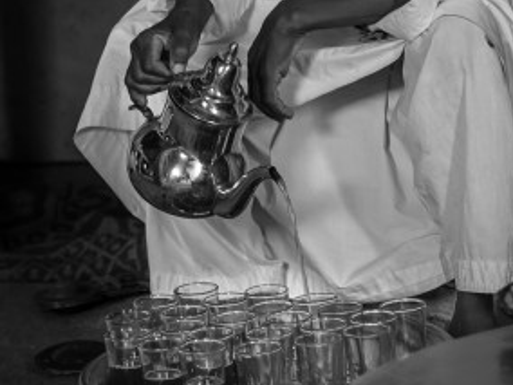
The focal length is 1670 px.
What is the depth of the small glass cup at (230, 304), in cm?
284.0
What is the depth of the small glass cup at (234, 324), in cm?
278.3
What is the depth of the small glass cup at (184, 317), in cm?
279.9
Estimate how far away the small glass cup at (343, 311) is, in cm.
278.1
